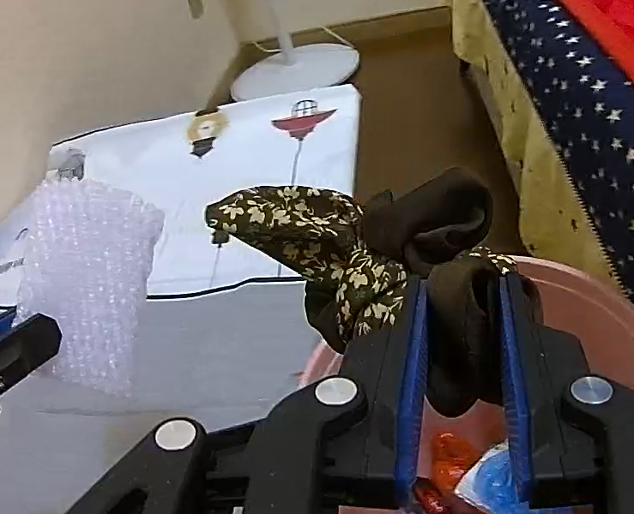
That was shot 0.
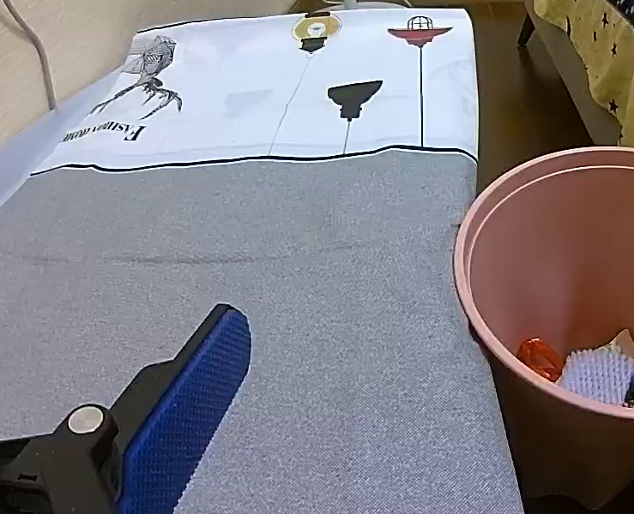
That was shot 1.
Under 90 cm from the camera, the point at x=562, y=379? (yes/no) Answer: Yes
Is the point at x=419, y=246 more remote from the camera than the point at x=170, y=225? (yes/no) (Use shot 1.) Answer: No
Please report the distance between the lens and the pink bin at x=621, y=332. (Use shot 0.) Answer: Approx. 32.0 cm
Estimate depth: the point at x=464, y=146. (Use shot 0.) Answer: Approx. 112.4 cm
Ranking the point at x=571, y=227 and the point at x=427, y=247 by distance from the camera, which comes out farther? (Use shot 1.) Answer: The point at x=571, y=227
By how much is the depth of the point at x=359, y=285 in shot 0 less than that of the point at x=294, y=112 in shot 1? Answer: 36.1 cm
